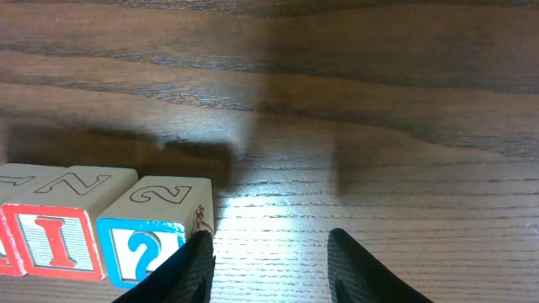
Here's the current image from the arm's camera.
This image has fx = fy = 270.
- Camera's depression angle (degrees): 69
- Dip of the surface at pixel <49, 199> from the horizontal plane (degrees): 88
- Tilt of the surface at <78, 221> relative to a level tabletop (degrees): 4
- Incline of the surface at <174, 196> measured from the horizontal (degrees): 87
